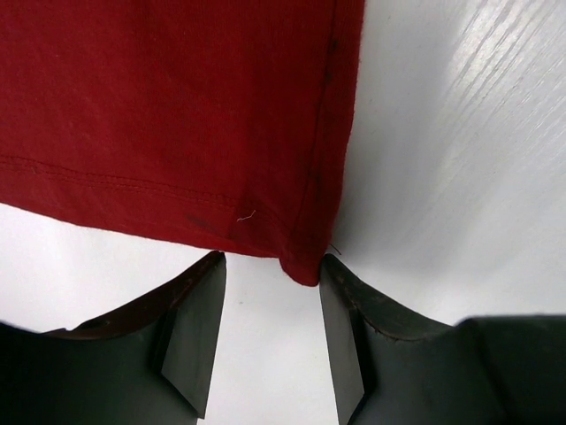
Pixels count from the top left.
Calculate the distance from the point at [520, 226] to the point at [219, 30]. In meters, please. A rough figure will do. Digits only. 0.12
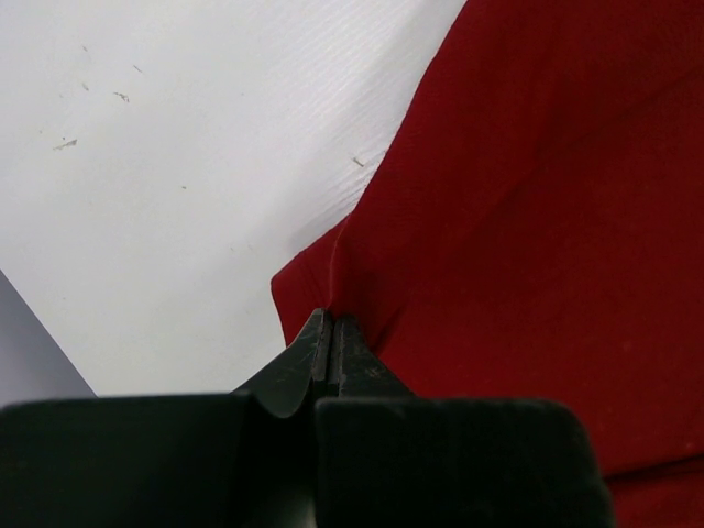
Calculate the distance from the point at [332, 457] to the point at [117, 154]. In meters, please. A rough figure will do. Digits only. 0.28
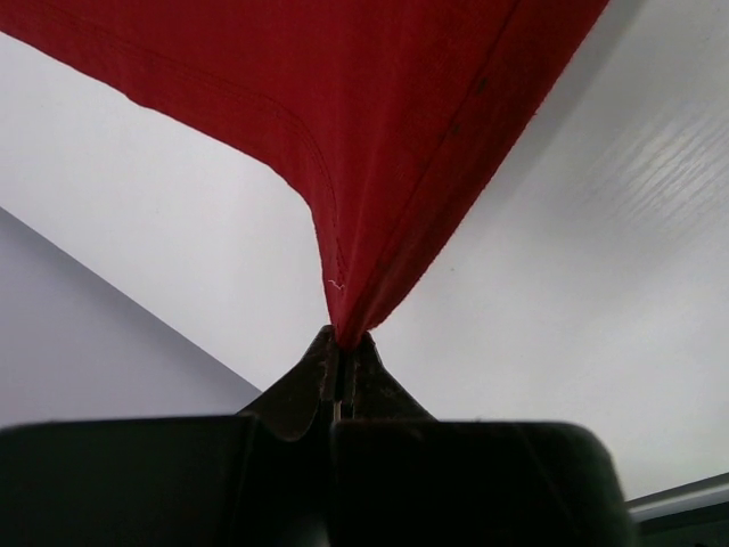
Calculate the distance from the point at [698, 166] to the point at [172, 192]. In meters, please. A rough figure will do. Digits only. 0.27
